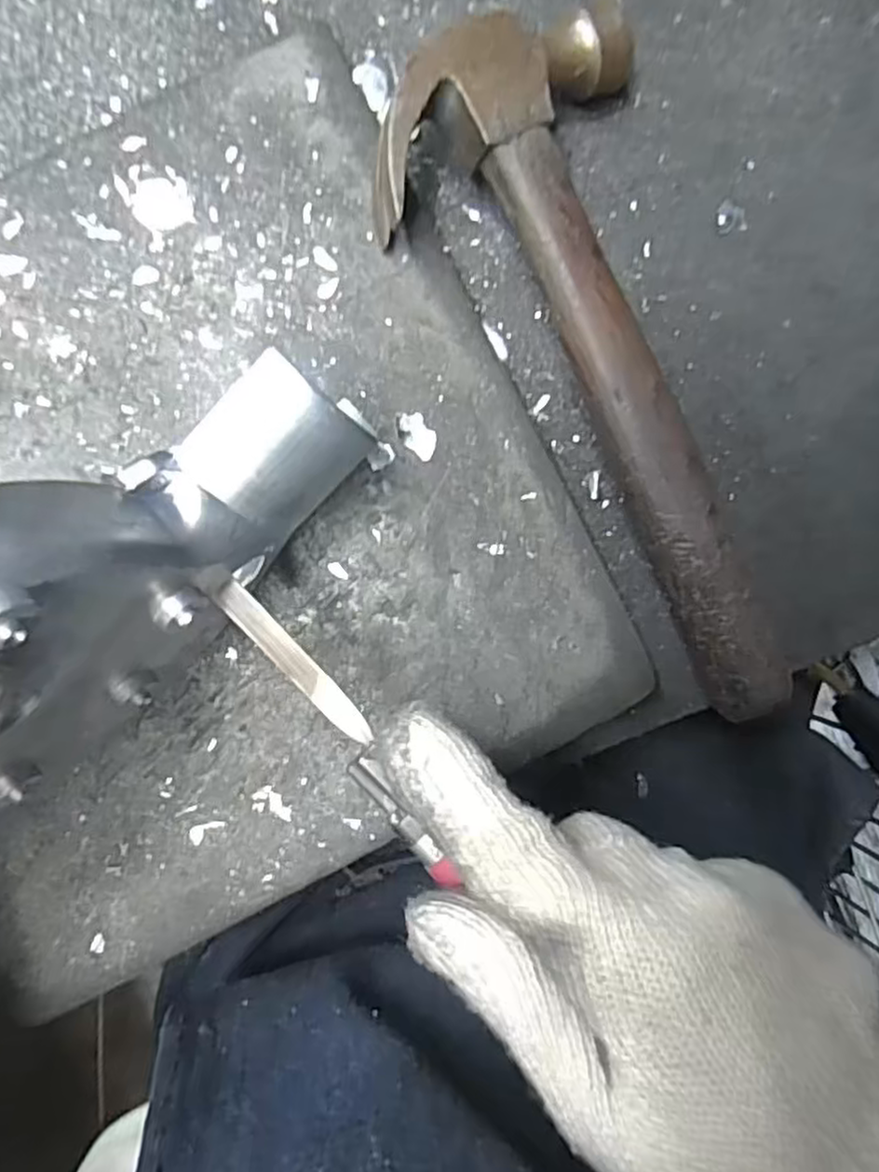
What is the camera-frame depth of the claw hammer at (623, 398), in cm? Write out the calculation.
Edge pixels: (559, 19), (735, 723)
Physical span parallel to the image plane ≈ 29.1 cm
Span in the image = √((735 - 559)² + (723 - 19)²) = 726 px
Focal length ≈ 710 px
Depth = focal length · physical span / span in the image = 710 · 29.1 / 726 = 28.5 cm
